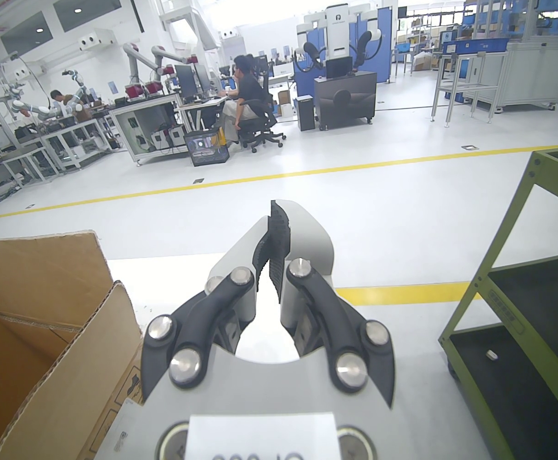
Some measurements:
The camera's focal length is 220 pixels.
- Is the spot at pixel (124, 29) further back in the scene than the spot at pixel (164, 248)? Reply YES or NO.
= YES
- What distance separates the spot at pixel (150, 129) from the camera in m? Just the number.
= 3.27
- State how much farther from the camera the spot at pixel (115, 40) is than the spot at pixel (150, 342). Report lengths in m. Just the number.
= 4.24
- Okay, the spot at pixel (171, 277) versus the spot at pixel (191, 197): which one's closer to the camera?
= spot at pixel (171, 277)
